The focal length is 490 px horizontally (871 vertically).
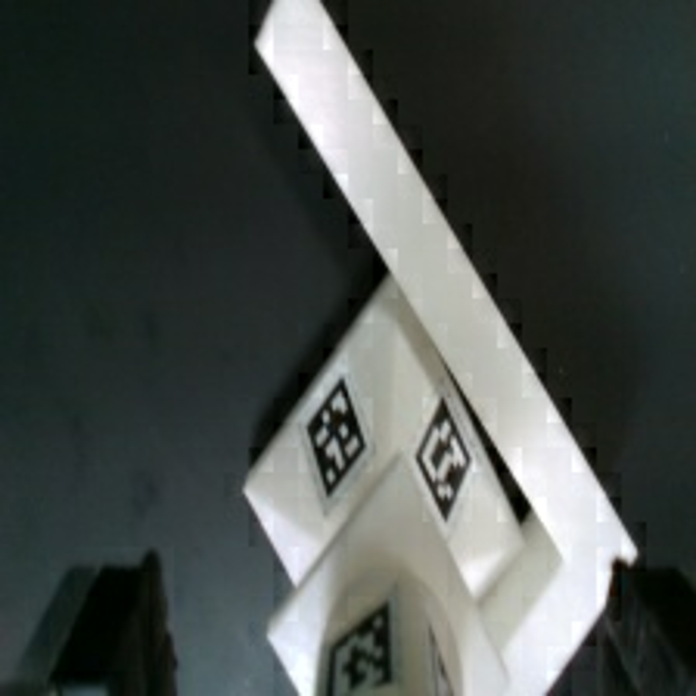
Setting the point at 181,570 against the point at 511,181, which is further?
the point at 181,570

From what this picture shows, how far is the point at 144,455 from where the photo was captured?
0.724ft

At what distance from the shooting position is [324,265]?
0.204 meters

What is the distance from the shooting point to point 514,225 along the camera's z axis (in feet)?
0.650

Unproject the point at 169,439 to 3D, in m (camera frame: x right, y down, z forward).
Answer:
(-0.082, 0.024, 0.219)

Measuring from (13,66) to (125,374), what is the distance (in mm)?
81

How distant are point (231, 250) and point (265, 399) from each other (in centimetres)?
3.9

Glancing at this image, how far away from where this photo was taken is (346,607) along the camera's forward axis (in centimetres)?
14.6

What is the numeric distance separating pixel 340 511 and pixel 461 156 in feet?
0.301

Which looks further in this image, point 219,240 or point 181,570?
point 181,570

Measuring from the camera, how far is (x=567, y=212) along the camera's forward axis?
19.7 cm

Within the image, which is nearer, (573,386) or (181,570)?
(573,386)

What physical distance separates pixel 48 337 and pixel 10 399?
26mm

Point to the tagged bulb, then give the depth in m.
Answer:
(374, 638), 0.132 m

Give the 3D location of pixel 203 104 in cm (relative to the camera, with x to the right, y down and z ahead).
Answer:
(-5.9, -5.3, 19.5)

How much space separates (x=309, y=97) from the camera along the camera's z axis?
0.164m

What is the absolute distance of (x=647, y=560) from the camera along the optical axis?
218 mm

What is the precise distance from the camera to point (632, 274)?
199mm
